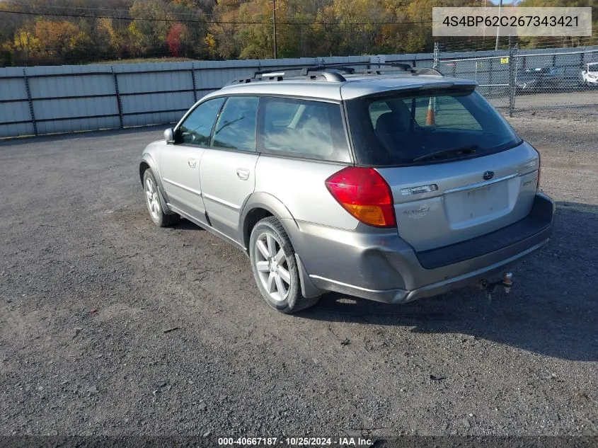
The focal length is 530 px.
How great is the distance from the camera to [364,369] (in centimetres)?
336

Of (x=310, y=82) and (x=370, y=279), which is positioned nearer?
(x=370, y=279)

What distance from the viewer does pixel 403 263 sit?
323 centimetres

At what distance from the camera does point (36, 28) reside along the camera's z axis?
5666 cm

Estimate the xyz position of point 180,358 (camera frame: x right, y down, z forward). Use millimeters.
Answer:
(-802, 908, 3562)

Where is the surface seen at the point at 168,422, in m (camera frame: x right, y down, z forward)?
(-0.72, 1.10, 2.91)

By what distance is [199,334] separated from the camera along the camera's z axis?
3.89 m

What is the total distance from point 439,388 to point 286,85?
2515 millimetres

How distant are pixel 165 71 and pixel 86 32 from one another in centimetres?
4681

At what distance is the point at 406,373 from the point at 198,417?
1287 mm

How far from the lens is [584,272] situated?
4512 millimetres

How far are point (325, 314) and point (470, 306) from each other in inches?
44.0

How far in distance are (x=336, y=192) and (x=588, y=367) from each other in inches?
73.8

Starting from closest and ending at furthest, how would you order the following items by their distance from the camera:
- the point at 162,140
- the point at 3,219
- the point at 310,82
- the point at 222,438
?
the point at 222,438, the point at 310,82, the point at 162,140, the point at 3,219

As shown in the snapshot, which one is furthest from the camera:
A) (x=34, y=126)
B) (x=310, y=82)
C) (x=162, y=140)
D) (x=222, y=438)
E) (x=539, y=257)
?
(x=34, y=126)

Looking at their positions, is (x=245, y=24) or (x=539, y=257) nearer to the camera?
(x=539, y=257)

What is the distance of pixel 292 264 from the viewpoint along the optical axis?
12.6 ft

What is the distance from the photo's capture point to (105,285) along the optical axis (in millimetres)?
4863

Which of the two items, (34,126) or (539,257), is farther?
(34,126)

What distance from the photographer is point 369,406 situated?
298 cm

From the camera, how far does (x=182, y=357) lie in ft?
11.7

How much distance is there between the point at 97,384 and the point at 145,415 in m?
0.52

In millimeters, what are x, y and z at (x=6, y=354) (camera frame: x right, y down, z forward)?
(-2053, 920, 3707)
